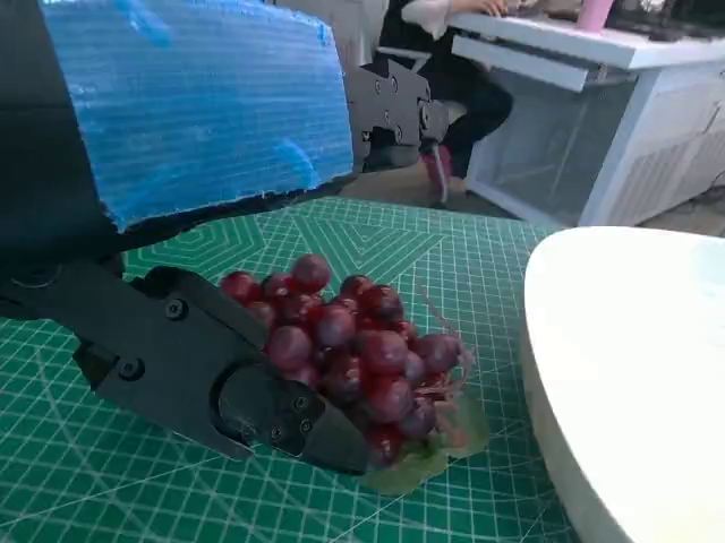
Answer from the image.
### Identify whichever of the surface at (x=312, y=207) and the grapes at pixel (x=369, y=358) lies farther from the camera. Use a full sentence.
In terms of distance to the camera, between the surface at (x=312, y=207) and the grapes at pixel (x=369, y=358) the larger belongs to the surface at (x=312, y=207).

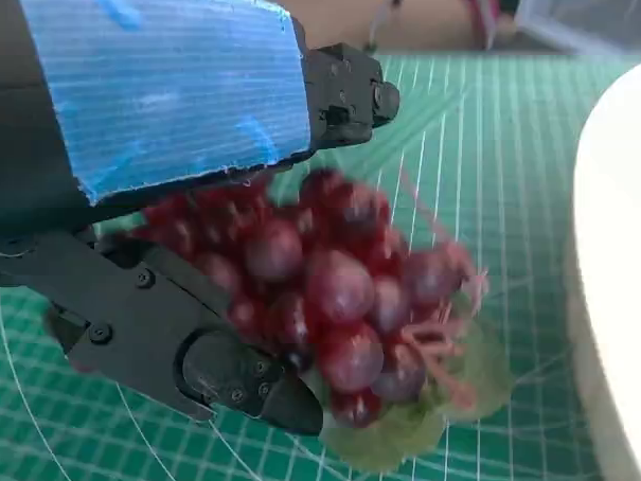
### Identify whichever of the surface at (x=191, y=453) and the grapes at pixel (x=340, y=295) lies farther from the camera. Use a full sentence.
In terms of distance to the camera, between the surface at (x=191, y=453) and the grapes at pixel (x=340, y=295) the larger belongs to the surface at (x=191, y=453).

